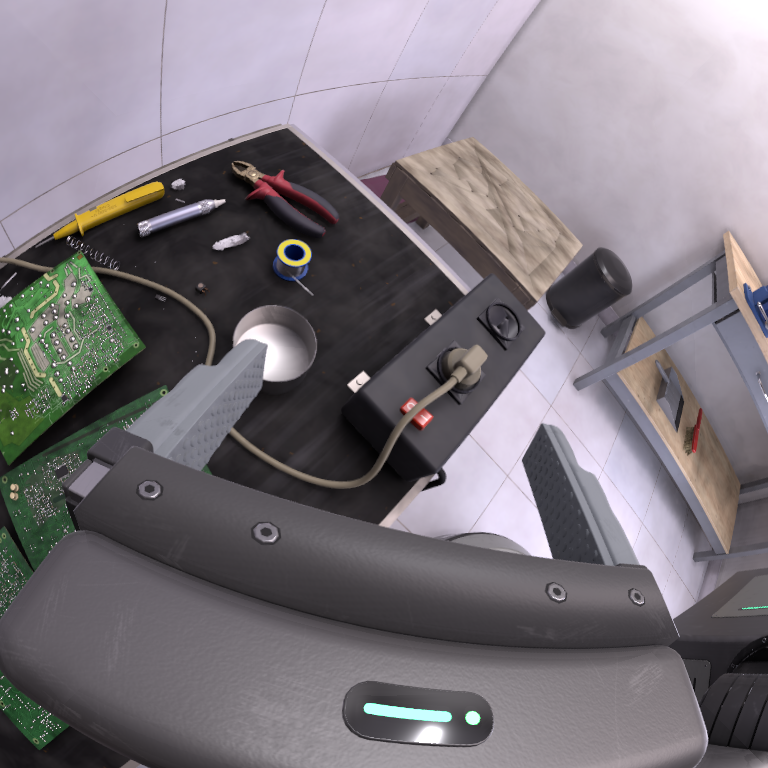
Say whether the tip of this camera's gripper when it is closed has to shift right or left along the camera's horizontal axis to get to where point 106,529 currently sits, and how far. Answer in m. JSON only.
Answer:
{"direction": "left", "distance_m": 0.048}

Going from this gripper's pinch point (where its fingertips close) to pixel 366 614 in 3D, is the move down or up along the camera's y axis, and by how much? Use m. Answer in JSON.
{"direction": "down", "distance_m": 0.023}

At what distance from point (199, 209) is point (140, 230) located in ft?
0.23

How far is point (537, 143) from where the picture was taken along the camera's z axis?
156.7 centimetres

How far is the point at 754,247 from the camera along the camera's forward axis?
111.3cm

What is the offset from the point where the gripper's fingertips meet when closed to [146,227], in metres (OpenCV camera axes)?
(-0.262, -0.176, 0.198)

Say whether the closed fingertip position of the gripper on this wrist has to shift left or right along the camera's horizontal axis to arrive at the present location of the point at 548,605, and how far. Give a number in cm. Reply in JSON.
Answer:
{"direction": "right", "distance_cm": 2.1}

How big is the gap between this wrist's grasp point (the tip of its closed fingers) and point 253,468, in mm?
225

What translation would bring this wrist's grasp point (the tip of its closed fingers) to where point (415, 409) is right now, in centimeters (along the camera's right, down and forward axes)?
(1.7, 1.2, 15.7)

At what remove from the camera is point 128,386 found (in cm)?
30.9

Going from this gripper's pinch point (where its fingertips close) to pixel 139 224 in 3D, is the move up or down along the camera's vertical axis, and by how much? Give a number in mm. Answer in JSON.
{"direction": "up", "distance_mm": 180}

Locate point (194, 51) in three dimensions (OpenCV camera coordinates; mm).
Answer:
(-388, -681, 544)

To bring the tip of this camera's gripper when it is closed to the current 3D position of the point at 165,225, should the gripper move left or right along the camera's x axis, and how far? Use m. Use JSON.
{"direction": "left", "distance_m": 0.246}

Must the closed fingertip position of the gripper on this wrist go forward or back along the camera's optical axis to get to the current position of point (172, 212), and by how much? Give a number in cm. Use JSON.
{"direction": "forward", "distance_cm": 21.3}

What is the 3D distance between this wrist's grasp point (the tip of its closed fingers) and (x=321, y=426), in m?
0.23

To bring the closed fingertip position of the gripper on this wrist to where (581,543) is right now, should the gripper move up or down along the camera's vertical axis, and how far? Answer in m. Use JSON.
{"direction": "down", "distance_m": 0.038}

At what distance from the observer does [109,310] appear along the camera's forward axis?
0.30 m

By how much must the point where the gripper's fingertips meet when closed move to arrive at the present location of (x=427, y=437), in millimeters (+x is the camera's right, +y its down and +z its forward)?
(30, 37, 180)

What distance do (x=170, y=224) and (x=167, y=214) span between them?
1.2 cm

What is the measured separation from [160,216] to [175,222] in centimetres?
1.9
